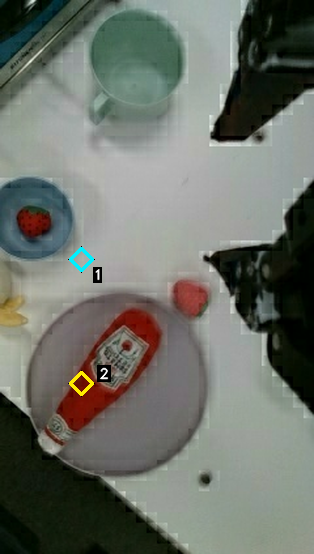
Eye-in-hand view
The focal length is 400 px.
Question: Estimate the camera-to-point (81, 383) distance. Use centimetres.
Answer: 52.3

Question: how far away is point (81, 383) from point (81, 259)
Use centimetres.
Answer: 17.4

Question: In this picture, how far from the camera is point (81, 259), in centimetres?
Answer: 58.5

